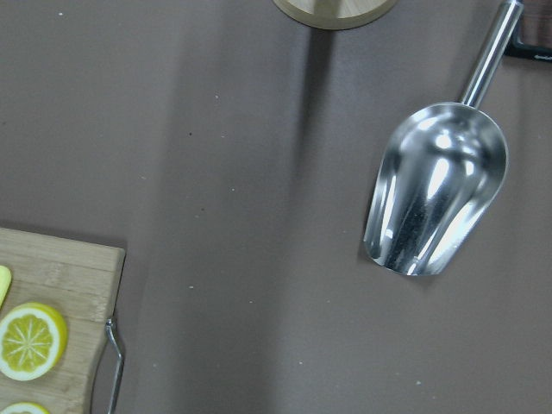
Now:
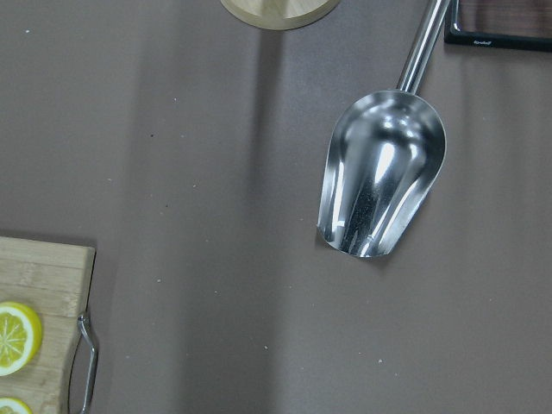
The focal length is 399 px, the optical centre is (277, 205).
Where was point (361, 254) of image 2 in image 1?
[408, 273]
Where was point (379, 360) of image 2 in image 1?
[417, 382]
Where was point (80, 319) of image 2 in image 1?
[108, 324]
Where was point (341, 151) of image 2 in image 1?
[394, 163]
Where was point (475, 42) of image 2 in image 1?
[536, 57]
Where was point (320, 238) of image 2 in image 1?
[363, 252]
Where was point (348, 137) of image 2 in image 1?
[402, 149]
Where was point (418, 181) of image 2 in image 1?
[473, 201]
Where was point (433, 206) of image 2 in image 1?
[483, 226]
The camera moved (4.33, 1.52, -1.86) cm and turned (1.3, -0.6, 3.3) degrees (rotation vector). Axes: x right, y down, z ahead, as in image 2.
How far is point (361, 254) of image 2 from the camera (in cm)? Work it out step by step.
In image 1: (408, 273)
Lens distortion: small
Without the rotation = (408, 273) rotated by (-1.3, 0.6, -3.3) degrees = (417, 275)
Shift in x = 417 - 361 = 56 px
Pixels from centre = 417 - 277 = 140 px
Depth = (focal length * move right - pixels from centre * move ahead) / shift = (399 * 4.33 - 140 * (-1.86)) / 56 = (1727.67 - (-260.4)) / 56 = 1988.07 / 56 = 35.5 cm
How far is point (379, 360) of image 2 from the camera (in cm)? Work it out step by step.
In image 1: (417, 382)
Lens distortion: small
Without the rotation = (417, 382) rotated by (-1.3, 0.6, -3.3) degrees = (434, 385)
Shift in x = 434 - 379 = 55 px
Pixels from centre = 434 - 277 = 157 px
Depth = (focal length * move right - pixels from centre * move ahead) / shift = (399 * 4.33 - 157 * (-1.86)) / 55 = (1727.67 - (-292.02)) / 55 = 2019.69 / 55 = 36.7 cm
